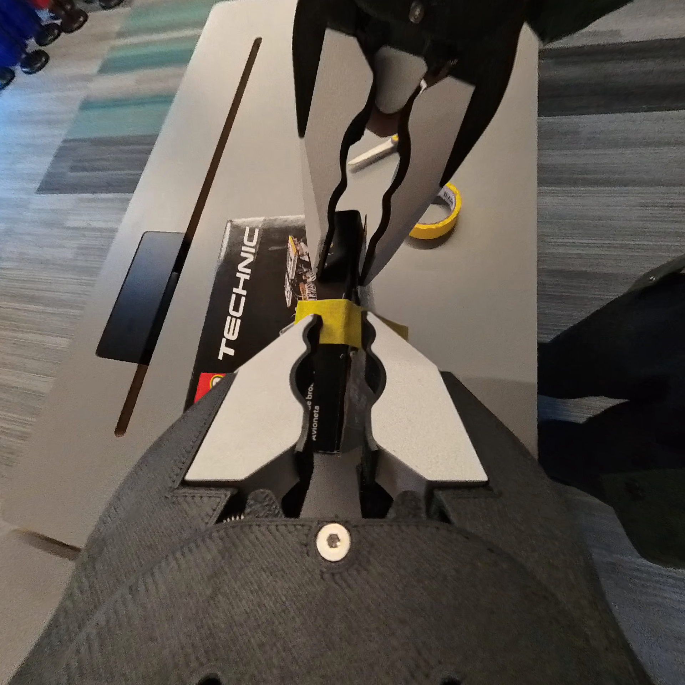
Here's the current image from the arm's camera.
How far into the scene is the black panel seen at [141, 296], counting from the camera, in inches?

20.4 inches

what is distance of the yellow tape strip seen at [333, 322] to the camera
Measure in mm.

154 millimetres

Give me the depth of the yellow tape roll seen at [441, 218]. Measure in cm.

46.3 centimetres

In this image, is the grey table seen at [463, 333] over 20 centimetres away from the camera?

Yep

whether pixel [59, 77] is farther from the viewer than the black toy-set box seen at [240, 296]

Yep

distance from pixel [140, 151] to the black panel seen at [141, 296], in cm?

193.1 centimetres

